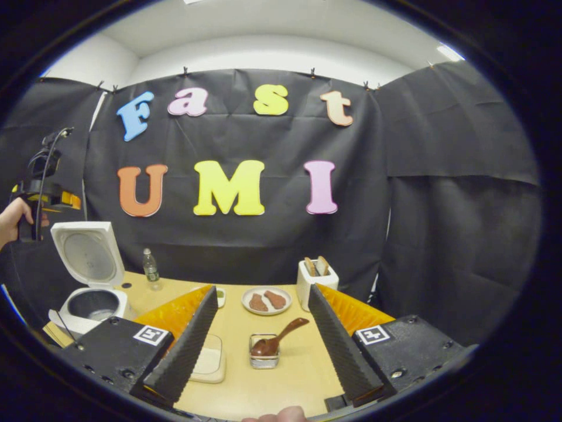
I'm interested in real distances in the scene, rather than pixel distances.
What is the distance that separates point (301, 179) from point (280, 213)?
233 millimetres

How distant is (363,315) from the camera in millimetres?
88

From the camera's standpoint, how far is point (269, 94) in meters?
0.922

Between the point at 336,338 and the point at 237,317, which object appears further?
the point at 237,317

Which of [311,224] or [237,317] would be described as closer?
[237,317]

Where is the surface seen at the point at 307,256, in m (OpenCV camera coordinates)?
(0.144, 0.270, 0.963)

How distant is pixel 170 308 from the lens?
3.49 inches

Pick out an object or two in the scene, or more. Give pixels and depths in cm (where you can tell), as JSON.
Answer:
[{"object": "brown wooden spoon", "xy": [276, 341], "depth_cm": 35.0}, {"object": "white rice cooker", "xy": [90, 293]}]

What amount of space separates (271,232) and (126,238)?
82.5cm

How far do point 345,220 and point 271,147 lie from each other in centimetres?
59.5

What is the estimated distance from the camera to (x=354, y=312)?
0.093 m

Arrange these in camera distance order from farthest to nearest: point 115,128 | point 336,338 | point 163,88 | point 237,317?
point 163,88 → point 115,128 → point 237,317 → point 336,338

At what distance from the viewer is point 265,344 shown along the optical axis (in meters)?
0.347

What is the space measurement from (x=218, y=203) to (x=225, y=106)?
63.0 centimetres

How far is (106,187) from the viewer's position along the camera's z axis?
0.713 metres

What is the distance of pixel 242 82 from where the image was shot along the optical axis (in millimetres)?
877

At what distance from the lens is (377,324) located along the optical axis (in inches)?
2.96

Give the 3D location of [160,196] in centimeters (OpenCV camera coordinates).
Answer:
(-61.3, -9.2, 82.1)
